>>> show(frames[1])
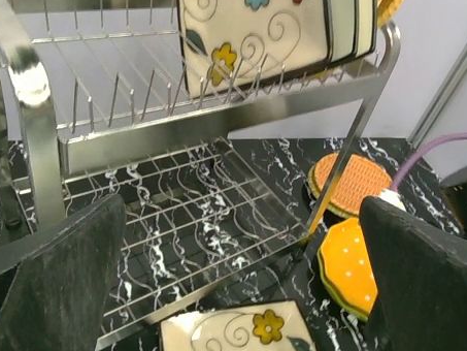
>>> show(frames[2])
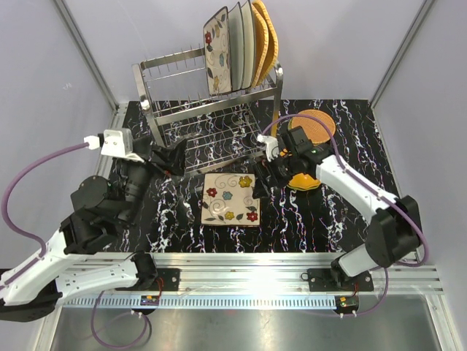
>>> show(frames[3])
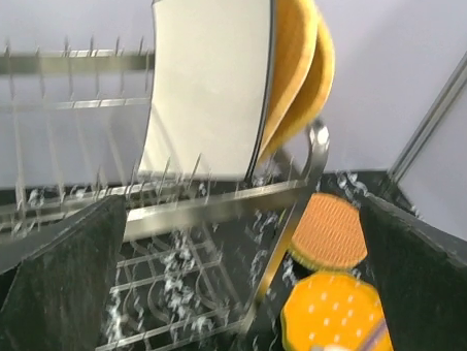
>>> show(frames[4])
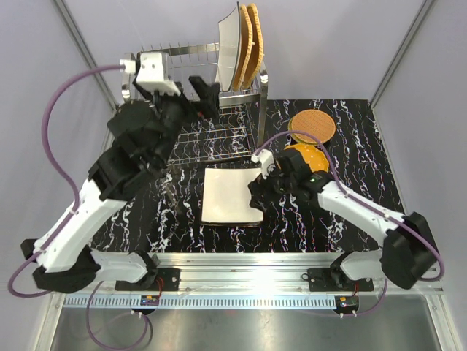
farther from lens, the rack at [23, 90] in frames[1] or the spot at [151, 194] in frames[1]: the spot at [151, 194] in frames[1]
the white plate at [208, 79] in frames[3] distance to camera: 390 millimetres
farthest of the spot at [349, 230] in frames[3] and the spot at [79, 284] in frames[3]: the spot at [349, 230] in frames[3]
